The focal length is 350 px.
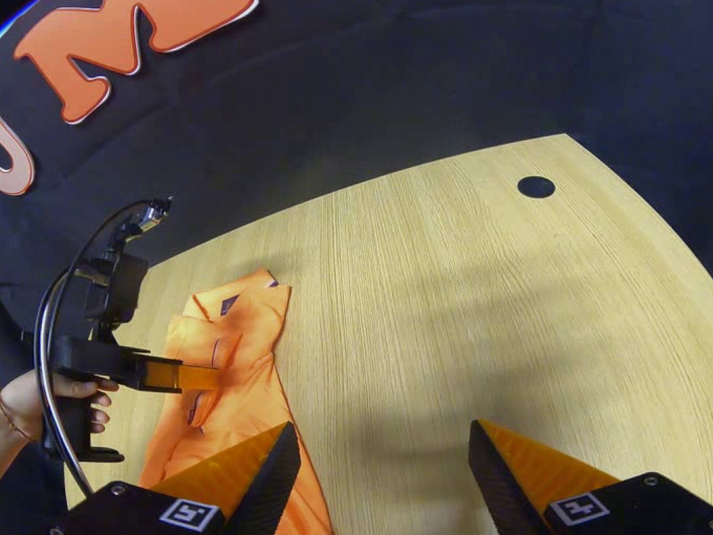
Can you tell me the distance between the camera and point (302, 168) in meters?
0.53

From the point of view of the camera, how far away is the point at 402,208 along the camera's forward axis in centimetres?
48.6

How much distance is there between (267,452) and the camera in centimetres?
11.3

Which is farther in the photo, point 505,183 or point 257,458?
point 505,183

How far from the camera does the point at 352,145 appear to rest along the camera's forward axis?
1.635 feet

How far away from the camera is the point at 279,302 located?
42.6cm

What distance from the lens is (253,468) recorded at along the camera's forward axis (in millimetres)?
99

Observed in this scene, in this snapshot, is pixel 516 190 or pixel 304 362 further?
pixel 516 190

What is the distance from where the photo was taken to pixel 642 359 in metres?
0.21

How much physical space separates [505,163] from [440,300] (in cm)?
30.2

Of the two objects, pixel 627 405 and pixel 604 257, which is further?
pixel 604 257

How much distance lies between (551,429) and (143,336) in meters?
0.63

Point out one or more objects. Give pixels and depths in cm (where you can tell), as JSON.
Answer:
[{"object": "cable", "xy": [43, 349]}, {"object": "desk", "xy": [536, 186], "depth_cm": 41.4}]

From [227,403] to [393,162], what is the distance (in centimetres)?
47.4

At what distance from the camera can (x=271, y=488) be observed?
3.71 inches

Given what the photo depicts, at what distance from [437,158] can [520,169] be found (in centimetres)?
14.5

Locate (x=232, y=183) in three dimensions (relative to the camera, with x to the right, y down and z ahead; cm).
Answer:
(-21.1, -16.5, 53.3)

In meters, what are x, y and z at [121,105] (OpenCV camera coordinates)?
(-0.338, -0.270, 0.340)
